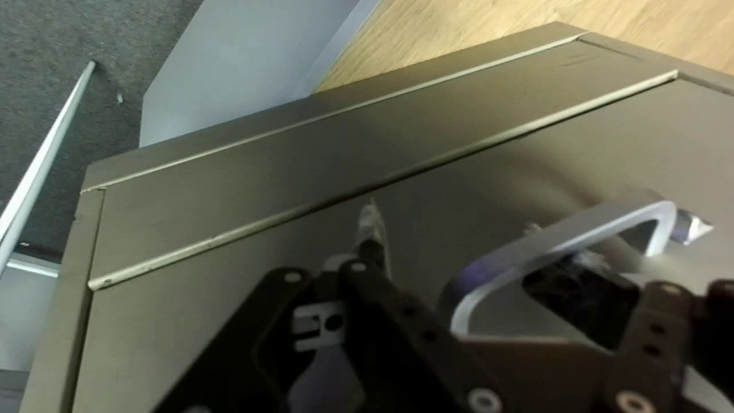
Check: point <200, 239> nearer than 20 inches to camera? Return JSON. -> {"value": true}
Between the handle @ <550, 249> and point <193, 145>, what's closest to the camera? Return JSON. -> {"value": "handle @ <550, 249>"}
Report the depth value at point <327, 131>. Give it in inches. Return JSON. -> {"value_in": 10.4}
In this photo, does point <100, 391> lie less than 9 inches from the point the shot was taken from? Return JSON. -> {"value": true}
